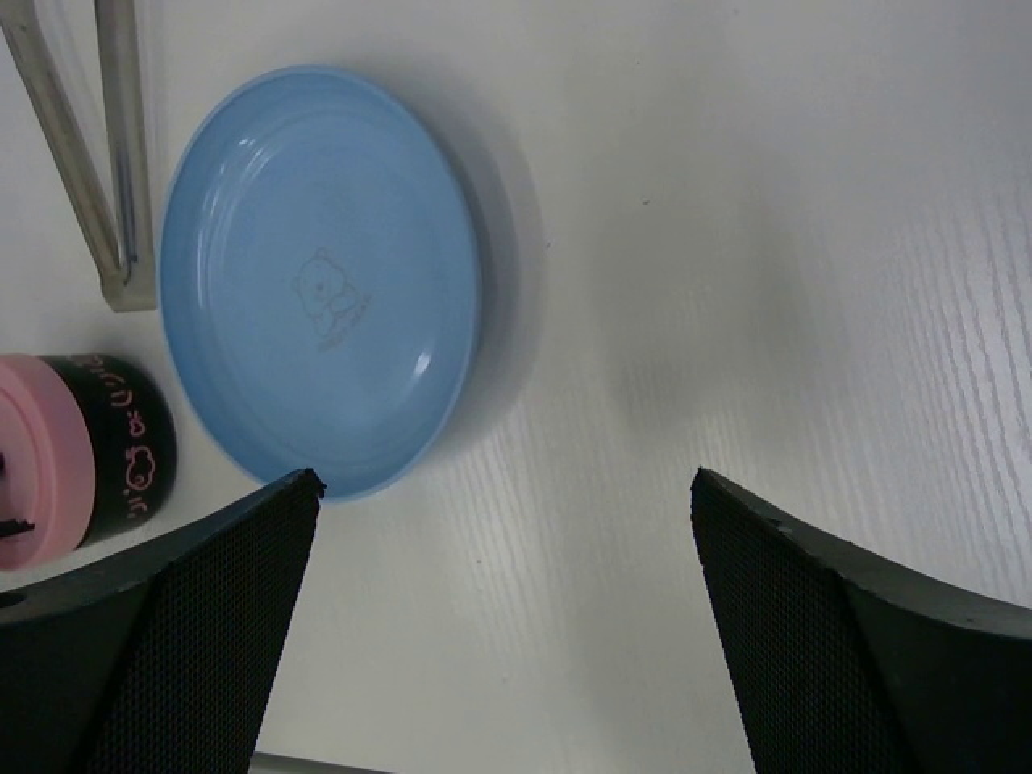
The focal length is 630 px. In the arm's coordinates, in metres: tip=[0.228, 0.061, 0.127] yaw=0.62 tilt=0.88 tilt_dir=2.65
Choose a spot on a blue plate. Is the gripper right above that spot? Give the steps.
Blue plate: pixel (320, 273)
Going straight down, the gripper lands at: (640, 415)
Error right in the image ≈ -0.162 m
Error up in the image ≈ 0.060 m
Image right, in the arm's axes = (cos(yaw), sin(yaw)) = (cos(0.62), sin(0.62)) = (0.814, 0.581)
Image up, in the arm's axes = (-sin(yaw), cos(yaw)) = (-0.581, 0.814)
Move = error right × image right + error up × image up = -0.162 × (0.814, 0.581) + 0.060 × (-0.581, 0.814) = (-0.167, -0.045) m
Goal = tip + move = (0.228, 0.061) + (-0.167, -0.045) = (0.061, 0.016) m
Length of the move = √((-0.167)² + (-0.045)²) = 0.173 m
Lined up (within 0.02 m)? 0.173 ≥ 0.02, so no
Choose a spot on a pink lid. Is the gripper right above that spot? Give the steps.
Pink lid: pixel (49, 476)
Going straight down, the gripper lands at: (640, 415)
Error right in the image ≈ -0.303 m
Error up in the image ≈ -0.048 m
Image right, in the arm's axes = (cos(yaw), sin(yaw)) = (cos(0.62), sin(0.62)) = (0.814, 0.581)
Image up, in the arm's axes = (-sin(yaw), cos(yaw)) = (-0.581, 0.814)
Move = error right × image right + error up × image up = -0.303 × (0.814, 0.581) + (-0.048) × (-0.581, 0.814) = (-0.219, -0.215) m
Goal = tip + move = (0.228, 0.061) + (-0.219, -0.215) = (0.009, -0.154) m
Length of the move = √((-0.219)² + (-0.215)²) = 0.307 m
Lined up (within 0.02 m)? 0.307 ≥ 0.02, so no
